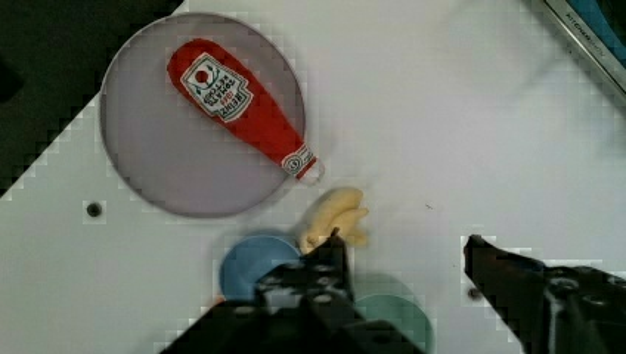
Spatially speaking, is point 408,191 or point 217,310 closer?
point 217,310

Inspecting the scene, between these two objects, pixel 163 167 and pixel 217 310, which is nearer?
pixel 217 310

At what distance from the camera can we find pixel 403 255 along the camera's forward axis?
1.823 ft

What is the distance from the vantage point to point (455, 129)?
0.56 metres

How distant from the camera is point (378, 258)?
1.818ft

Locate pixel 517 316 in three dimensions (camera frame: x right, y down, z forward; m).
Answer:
(0.062, 0.046, 0.145)

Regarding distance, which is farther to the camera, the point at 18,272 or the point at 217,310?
the point at 18,272

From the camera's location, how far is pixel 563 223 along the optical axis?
564 mm

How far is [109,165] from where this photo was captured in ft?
1.83

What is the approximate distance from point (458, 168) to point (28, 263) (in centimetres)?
53.4

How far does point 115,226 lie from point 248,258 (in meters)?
0.17

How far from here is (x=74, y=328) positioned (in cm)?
55.1

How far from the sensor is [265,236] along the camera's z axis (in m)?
0.56

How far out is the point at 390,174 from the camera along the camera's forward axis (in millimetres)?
553

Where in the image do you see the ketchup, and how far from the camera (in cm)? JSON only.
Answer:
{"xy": [241, 103], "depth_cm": 50.0}

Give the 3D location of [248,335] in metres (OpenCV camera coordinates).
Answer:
(-0.015, 0.035, 0.098)

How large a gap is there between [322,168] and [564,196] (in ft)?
0.99

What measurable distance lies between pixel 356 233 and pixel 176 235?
22.1 cm
